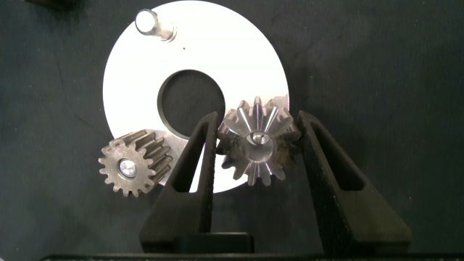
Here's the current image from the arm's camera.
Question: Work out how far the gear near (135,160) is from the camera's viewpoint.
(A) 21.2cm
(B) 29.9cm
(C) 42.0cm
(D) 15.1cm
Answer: D

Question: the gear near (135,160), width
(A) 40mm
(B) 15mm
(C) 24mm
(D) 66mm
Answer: A

